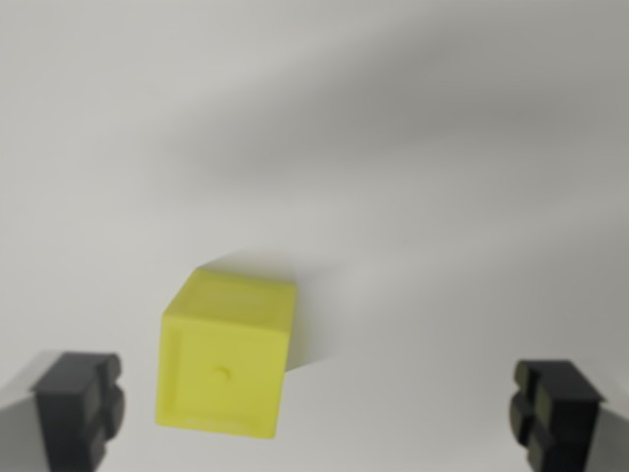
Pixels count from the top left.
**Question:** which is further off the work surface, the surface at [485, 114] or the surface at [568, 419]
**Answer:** The surface at [568, 419].

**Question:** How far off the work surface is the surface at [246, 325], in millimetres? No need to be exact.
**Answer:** Approximately 51 millimetres.

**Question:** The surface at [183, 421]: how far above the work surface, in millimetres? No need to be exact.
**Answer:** Approximately 52 millimetres.

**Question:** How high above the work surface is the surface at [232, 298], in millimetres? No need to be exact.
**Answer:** Approximately 28 millimetres.

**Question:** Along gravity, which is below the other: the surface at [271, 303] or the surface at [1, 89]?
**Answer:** The surface at [1, 89].

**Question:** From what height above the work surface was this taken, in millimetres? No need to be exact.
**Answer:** Approximately 241 millimetres.

